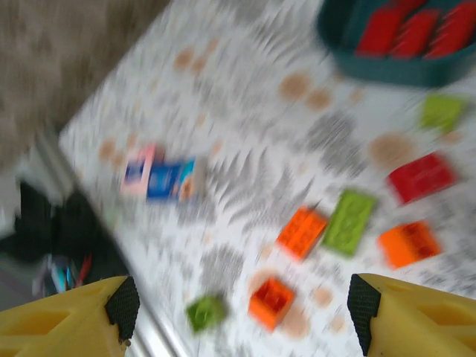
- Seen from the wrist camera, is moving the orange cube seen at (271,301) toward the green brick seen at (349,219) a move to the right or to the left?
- right
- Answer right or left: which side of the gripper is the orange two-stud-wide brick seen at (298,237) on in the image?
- right
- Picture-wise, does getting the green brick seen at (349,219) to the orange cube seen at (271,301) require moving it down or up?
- down
